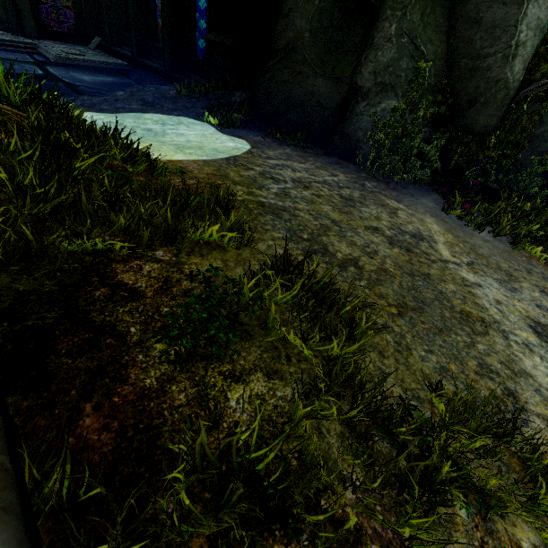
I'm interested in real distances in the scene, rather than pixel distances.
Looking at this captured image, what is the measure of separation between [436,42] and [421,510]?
299 inches

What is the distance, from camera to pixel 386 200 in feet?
19.2

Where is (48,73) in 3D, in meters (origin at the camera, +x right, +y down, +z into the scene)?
(-8.64, -7.70, 10.83)

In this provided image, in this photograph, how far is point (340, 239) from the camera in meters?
3.80

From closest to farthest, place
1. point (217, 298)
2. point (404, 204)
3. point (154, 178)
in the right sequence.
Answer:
point (217, 298) → point (154, 178) → point (404, 204)

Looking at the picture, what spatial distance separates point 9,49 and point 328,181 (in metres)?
16.6

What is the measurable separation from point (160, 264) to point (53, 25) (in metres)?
31.3

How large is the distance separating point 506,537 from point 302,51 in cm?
799

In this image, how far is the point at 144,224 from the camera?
235 centimetres

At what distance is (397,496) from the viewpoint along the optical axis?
143 centimetres

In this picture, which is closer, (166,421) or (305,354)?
(166,421)

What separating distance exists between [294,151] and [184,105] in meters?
4.03

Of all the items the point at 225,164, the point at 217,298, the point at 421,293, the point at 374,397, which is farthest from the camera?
the point at 225,164

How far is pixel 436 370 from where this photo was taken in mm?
2389

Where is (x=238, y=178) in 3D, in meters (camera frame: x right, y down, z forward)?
(-0.57, -1.53, 4.53)

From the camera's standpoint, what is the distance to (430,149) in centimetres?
647

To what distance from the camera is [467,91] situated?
5.73m

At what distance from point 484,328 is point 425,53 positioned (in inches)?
221

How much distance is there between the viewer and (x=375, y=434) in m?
1.65

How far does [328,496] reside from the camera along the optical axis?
144 cm

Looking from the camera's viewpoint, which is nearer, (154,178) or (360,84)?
(154,178)

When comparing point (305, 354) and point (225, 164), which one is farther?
point (225, 164)

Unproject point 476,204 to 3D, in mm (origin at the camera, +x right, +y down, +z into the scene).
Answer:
(4257, -1459, 6043)
